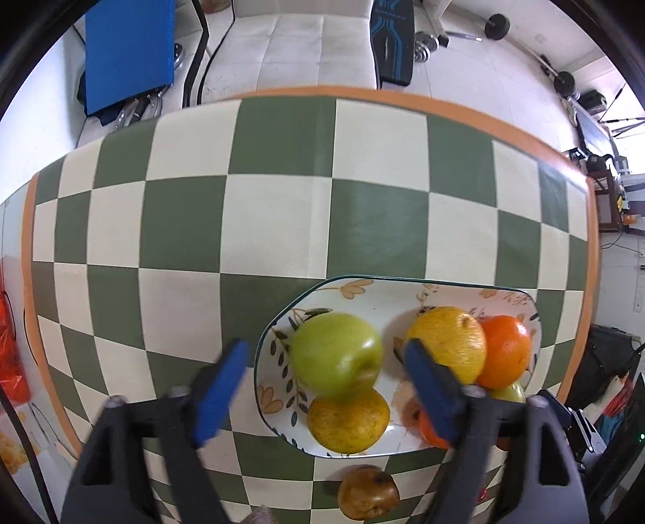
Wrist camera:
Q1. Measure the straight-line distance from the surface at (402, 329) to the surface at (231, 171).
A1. 18.1 cm

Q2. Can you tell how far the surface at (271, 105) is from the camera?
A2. 16.4 cm

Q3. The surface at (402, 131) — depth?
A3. 17.4 cm

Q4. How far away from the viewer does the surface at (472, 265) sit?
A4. 19.1 cm

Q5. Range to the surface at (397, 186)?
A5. 17.9 cm

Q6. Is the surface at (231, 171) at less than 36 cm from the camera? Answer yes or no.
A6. yes

